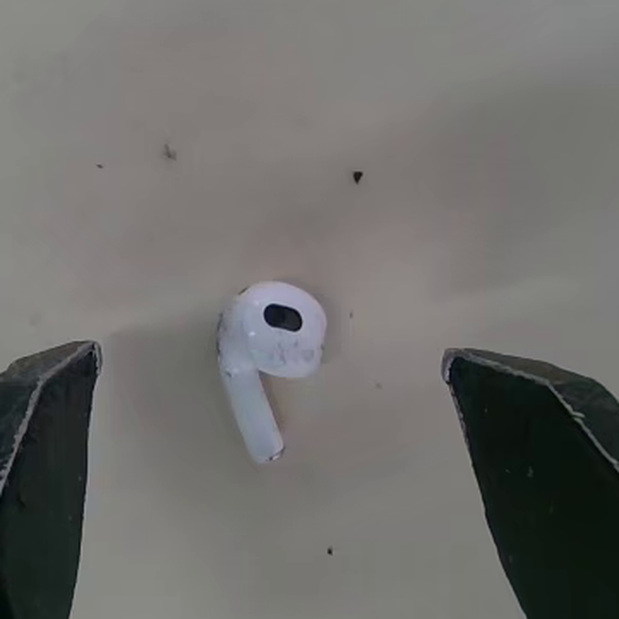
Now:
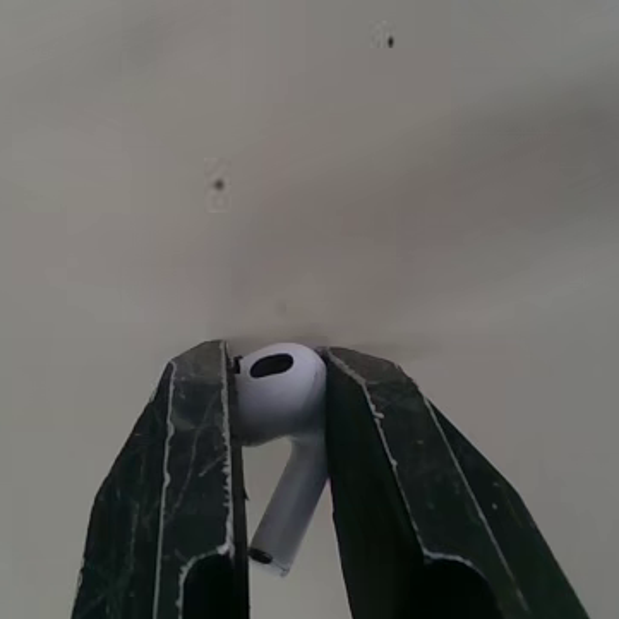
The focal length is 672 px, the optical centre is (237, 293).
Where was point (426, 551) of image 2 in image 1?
on the gripper
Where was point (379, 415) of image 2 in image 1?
on the gripper
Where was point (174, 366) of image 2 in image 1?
on the gripper
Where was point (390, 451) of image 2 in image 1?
on the gripper
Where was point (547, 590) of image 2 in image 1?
on the gripper
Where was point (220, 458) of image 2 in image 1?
on the gripper
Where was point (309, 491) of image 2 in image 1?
on the gripper
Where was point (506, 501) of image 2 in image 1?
on the gripper
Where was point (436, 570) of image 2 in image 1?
on the gripper
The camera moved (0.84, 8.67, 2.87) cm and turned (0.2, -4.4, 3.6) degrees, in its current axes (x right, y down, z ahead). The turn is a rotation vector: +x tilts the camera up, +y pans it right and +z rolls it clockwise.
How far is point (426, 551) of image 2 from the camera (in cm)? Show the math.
Match in image 1: it moves with the camera, so can't triangulate
Depth ≈ 6.0 cm
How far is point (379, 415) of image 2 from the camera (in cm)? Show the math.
Match in image 1: it moves with the camera, so can't triangulate
Depth ≈ 7.5 cm
